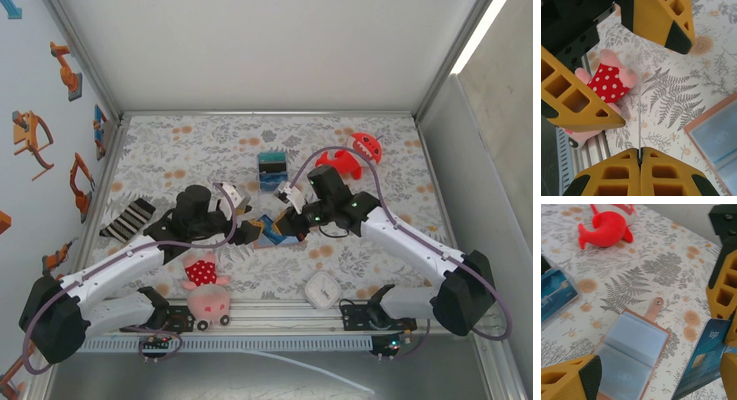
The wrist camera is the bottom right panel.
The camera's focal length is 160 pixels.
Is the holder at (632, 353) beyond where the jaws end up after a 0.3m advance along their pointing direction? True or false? false
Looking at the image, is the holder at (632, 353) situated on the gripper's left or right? Left, I think.
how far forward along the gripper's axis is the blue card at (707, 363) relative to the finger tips Approximately 0.7cm.
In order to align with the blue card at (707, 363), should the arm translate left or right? Right!
